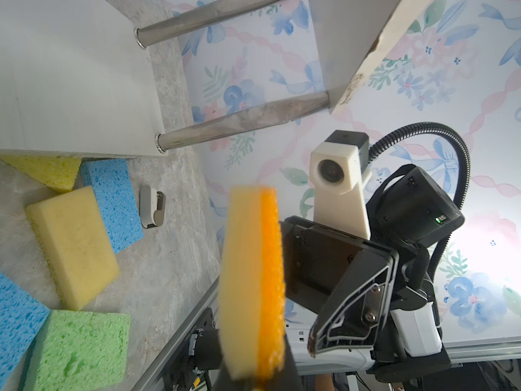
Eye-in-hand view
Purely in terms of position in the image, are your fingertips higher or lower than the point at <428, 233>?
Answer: Lower
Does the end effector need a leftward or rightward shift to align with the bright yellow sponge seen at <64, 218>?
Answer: Left
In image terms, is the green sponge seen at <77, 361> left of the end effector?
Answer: Yes
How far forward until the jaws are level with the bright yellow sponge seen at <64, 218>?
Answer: 17.1 centimeters
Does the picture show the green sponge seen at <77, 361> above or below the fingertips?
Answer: Below
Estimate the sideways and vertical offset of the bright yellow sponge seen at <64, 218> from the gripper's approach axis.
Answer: 20.8 centimeters to the left, then 8.1 centimeters down
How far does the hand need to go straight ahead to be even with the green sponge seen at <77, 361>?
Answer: 9.5 centimeters
